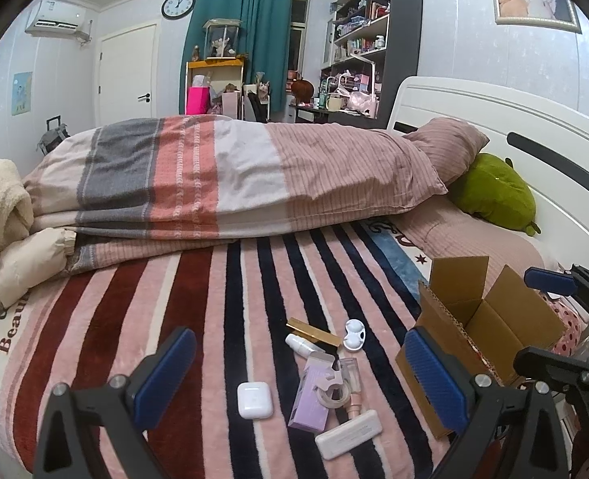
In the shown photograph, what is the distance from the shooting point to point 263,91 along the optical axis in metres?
2.320

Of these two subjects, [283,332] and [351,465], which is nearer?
[351,465]

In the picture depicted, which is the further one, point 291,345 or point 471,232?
point 471,232

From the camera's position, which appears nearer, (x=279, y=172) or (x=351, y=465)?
(x=351, y=465)

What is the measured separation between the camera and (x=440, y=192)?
1.815 ft

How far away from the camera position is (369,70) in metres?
1.560

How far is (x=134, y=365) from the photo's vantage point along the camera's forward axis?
0.895ft

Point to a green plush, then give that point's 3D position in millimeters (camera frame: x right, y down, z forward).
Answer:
(492, 190), at (601, -163, 570)

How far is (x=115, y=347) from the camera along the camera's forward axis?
0.289m

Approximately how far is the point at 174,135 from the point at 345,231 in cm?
53.7

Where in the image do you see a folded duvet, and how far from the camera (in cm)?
[229, 176], 55.2 cm

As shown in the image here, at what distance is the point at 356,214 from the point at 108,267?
613mm

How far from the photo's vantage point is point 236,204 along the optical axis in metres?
0.535

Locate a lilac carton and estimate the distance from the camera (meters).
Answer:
(311, 398), 0.254 meters

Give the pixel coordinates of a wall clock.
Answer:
(178, 5)

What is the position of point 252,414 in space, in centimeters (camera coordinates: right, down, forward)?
(-5.3, 21.0, 24.2)

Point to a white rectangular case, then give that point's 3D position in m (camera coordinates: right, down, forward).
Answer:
(348, 433), at (0.062, 0.222, 0.216)

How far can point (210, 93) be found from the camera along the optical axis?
2191 mm

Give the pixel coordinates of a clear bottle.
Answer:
[350, 372]

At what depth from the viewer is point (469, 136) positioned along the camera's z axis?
22.77 inches

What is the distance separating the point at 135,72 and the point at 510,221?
3555 millimetres

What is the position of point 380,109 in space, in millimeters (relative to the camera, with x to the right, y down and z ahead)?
(546, -849, 1385)

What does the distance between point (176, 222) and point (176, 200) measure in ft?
0.165
